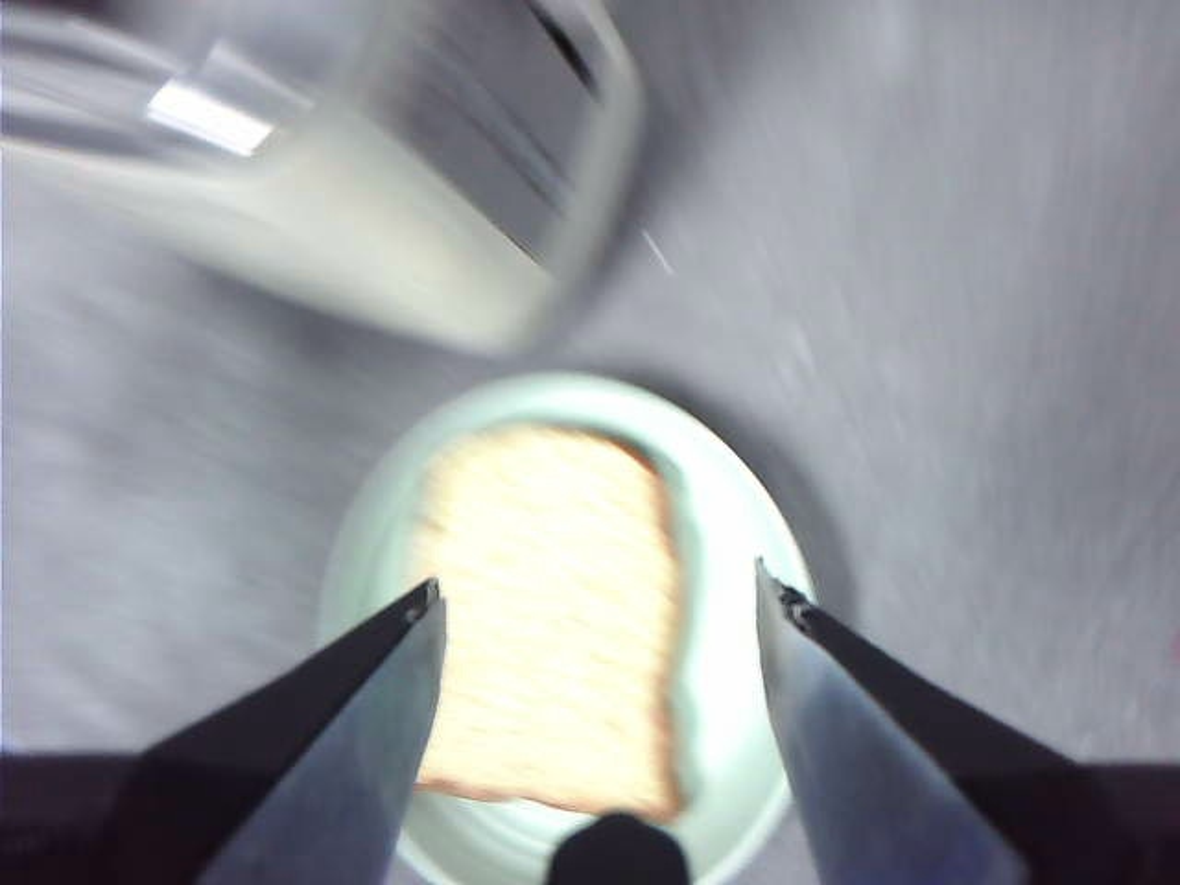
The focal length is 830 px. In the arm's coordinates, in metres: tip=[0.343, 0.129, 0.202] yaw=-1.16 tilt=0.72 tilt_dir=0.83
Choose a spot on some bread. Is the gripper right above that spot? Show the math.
Bread: at (542, 535)
Going straight down, the gripper lands at: (773, 642)
Offset right in the image ≈ -0.083 m
Offset up in the image ≈ 0.039 m
Image right, in the arm's axes = (cos(yaw), sin(yaw)) = (cos(-1.16), sin(-1.16)) = (0.399, -0.917)
Image up, in the arm's axes = (-sin(yaw), cos(yaw)) = (0.917, 0.399)
Move = offset right × image right + offset up × image up = -0.083 × (0.399, -0.917) + 0.039 × (0.917, 0.399) = (0.003, 0.092) m
Target = tip + move = (0.343, 0.129) + (0.003, 0.092) = (0.346, 0.221) m
Distance to move = √(0.003² + 0.092²) = 0.092 m
Lined up (within 0.02 m)? 0.092 ≥ 0.02, so no
